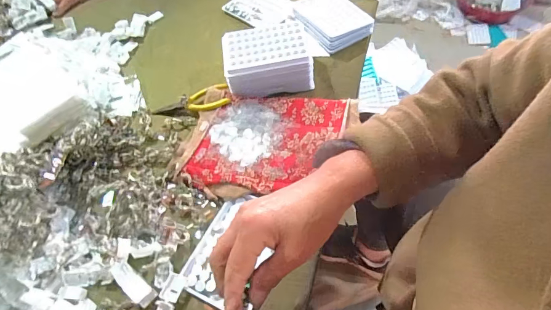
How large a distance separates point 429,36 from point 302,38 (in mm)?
1281

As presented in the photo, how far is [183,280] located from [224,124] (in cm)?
20.9

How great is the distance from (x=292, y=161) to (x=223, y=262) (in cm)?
19.3

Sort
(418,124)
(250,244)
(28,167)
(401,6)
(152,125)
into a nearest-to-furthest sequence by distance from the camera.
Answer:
(250,244) → (418,124) → (28,167) → (152,125) → (401,6)

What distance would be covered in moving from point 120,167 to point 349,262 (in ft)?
1.947

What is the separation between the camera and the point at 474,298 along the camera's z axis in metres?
0.231

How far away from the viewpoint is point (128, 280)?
397 mm

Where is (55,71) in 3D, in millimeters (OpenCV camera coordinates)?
(-355, -136, 584)

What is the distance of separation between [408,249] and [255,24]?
46.5 cm

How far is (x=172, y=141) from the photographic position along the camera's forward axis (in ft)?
1.624

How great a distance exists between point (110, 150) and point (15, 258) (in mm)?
165

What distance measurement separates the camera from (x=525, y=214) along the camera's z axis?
0.202 metres

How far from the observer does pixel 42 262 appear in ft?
1.325

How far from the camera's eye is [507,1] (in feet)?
4.866

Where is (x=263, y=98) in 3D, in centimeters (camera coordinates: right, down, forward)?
(-1.8, -8.6, 52.1)

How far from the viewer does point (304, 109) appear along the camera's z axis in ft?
1.641

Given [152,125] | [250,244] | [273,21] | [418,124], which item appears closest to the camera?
[250,244]

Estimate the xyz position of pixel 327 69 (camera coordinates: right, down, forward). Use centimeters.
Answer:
(8.7, -14.2, 56.0)

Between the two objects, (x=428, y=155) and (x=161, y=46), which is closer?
(x=428, y=155)

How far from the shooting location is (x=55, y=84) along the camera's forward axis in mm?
567

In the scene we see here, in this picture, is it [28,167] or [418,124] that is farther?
[28,167]

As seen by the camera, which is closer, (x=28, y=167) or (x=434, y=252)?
(x=434, y=252)

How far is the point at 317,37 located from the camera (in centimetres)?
55.3
